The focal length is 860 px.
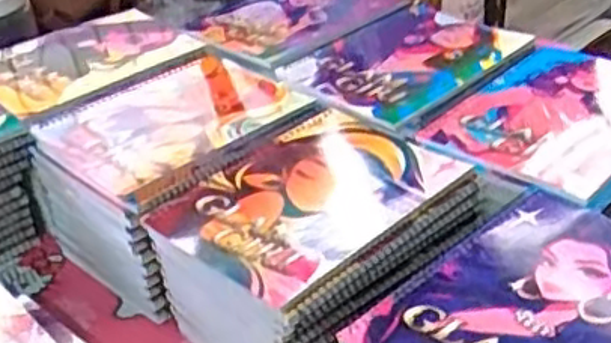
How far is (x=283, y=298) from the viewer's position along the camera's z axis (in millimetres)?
517

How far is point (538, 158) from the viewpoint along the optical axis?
2.163 ft

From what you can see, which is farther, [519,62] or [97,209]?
[519,62]

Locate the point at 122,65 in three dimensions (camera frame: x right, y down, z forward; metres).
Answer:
(-0.173, -0.101, 0.813)

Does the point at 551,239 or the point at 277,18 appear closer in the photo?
the point at 551,239

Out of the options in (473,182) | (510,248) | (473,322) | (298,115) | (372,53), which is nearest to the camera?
(473,322)

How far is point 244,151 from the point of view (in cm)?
67.1

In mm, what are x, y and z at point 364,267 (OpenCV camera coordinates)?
(39, 62, 559)

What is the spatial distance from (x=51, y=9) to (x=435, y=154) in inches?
24.18

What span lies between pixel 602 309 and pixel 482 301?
0.227 ft

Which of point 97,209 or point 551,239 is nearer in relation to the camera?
point 551,239

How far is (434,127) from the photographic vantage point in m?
0.686

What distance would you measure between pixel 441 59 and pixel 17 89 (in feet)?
1.274

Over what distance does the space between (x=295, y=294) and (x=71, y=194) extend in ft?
0.848

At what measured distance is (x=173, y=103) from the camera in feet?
2.436

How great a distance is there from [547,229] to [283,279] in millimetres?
176

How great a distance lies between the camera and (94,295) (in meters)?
0.722

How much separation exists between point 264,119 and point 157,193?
4.84 inches

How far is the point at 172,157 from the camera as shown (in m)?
0.672

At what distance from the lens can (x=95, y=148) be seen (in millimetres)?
691

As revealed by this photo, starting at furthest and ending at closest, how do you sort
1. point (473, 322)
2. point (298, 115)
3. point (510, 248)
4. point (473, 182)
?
point (298, 115) → point (473, 182) → point (510, 248) → point (473, 322)

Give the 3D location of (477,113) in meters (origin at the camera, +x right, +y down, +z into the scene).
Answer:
(0.140, -0.047, 0.696)

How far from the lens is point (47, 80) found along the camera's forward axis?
78.2 cm
